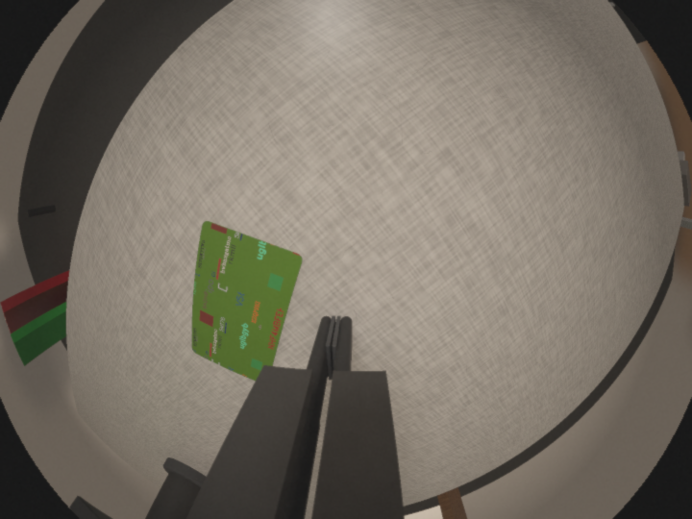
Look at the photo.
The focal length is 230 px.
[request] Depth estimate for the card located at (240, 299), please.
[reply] 4.2 in
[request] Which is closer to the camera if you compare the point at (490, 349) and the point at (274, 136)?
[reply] the point at (274, 136)
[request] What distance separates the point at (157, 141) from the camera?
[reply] 3.4 in
